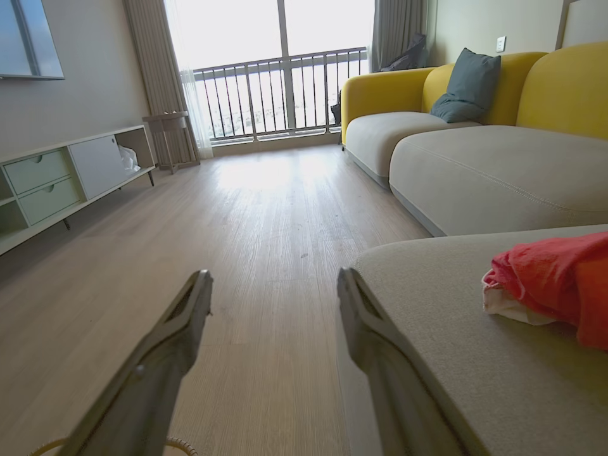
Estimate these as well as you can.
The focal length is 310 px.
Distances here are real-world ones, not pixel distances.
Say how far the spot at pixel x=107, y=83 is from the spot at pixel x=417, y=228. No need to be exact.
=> 2.6 m
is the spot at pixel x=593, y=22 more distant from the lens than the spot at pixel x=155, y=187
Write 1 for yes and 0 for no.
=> 0
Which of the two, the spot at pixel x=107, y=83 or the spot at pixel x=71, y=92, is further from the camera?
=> the spot at pixel x=107, y=83
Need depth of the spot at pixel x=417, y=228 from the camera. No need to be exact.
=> 1.3 m
